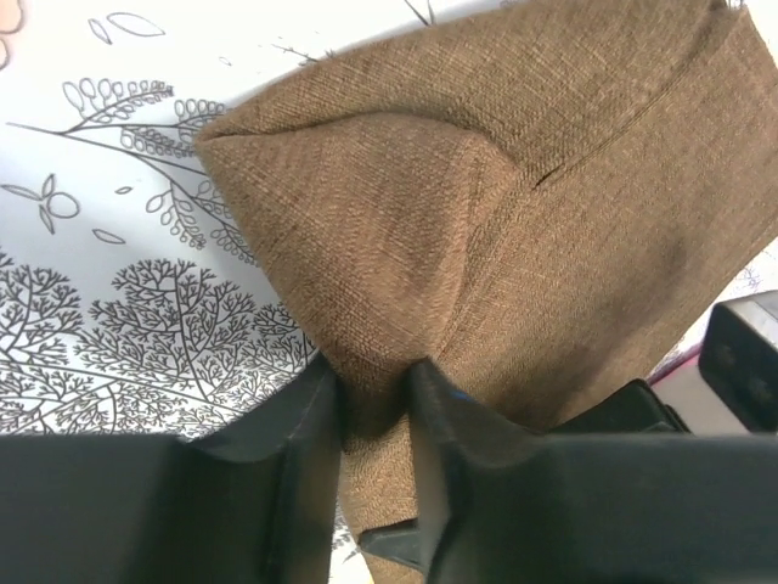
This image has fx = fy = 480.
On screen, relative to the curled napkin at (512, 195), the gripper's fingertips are lower.
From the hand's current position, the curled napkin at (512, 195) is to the right.
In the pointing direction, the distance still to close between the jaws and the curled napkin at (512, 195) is 1.1 in.
